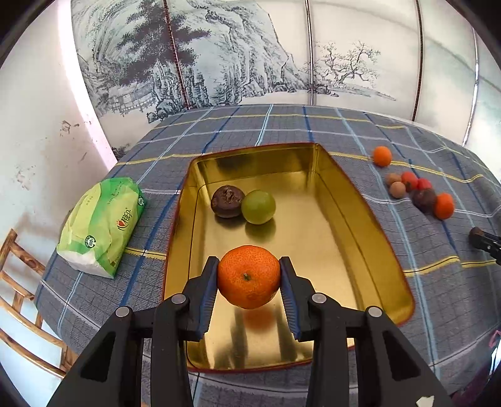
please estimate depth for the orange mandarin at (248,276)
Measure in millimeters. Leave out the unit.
99
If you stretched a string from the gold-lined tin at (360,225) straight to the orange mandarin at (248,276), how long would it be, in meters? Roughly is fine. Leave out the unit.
0.13
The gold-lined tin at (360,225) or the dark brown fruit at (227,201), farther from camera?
dark brown fruit
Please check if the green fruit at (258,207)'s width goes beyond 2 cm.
Yes
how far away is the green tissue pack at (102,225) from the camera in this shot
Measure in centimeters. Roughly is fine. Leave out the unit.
18
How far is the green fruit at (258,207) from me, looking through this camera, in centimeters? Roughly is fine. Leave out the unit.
20
